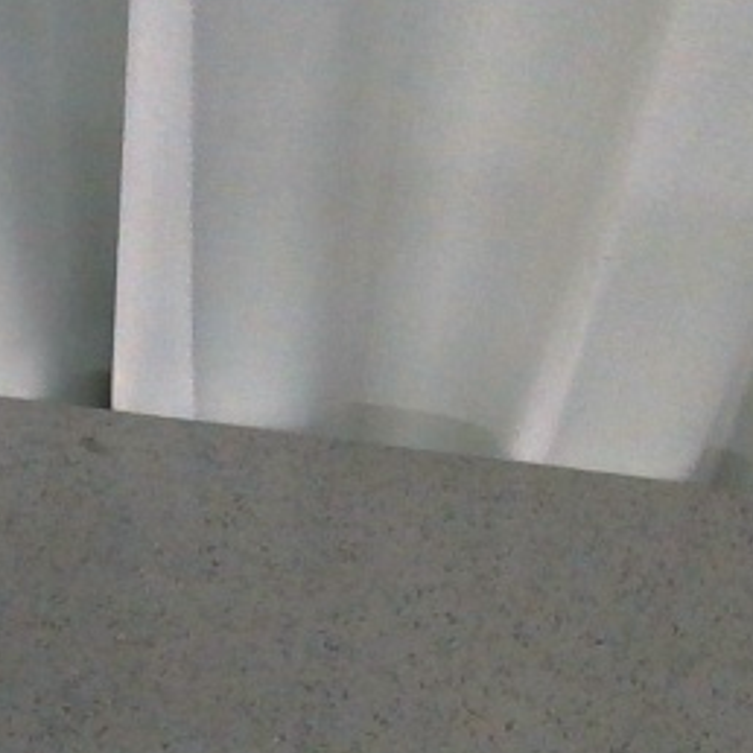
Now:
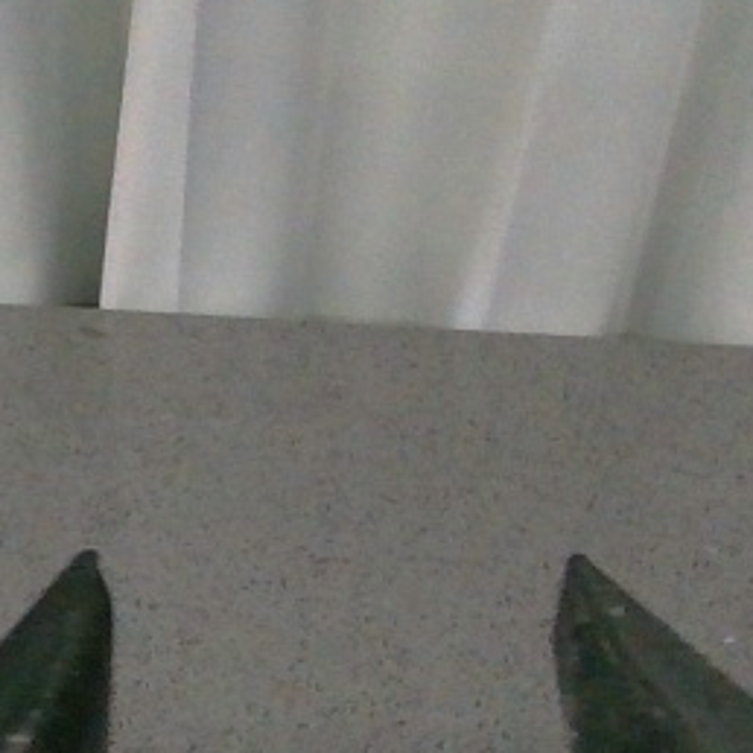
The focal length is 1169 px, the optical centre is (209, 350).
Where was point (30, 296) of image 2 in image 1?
[34, 394]
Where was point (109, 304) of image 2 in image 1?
[117, 408]
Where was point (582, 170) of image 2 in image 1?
[671, 315]
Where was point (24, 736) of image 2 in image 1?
on the gripper
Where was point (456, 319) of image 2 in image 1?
[519, 446]
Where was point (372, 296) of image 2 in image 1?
[422, 411]
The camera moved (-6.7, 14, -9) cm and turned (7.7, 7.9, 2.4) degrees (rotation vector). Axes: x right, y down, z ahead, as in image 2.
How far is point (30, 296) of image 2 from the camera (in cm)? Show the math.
Match in image 1: (34, 394)
Lens distortion: small
Without the rotation = (34, 394) rotated by (-7.7, -7.9, -2.4) degrees = (-134, 568)
Shift in y = 568 - 296 = 272 px
Pixels from centre = 568 - 350 = 218 px
Depth = (focal length · move down - pixels from centre · move ahead) / shift = (1169 · 14 - 218 · (-9)) / 272 = (16366 - (-1962)) / 272 = 18328 / 272 = 67.4 cm
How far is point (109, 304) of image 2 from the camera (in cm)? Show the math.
Match in image 1: (117, 408)
Lens distortion: small
Without the rotation = (117, 408) rotated by (-7.7, -7.9, -2.4) degrees = (-45, 578)
Shift in y = 578 - 304 = 274 px
Pixels from centre = 578 - 350 = 228 px
Depth = (focal length · move down - pixels from centre · move ahead) / shift = (1169 · 14 - 228 · (-9)) / 274 = (16366 - (-2052)) / 274 = 18418 / 274 = 67.2 cm
